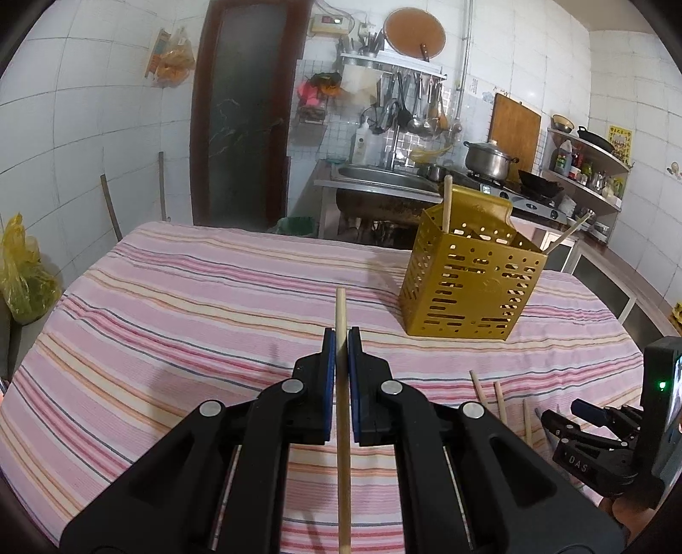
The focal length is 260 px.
| the spot at [461, 336] distance from lens (cm) | 30 |
| the spot at [314, 394] distance from lens (cm) | 8 |
| the spot at [148, 123] distance from lens (cm) | 108 |
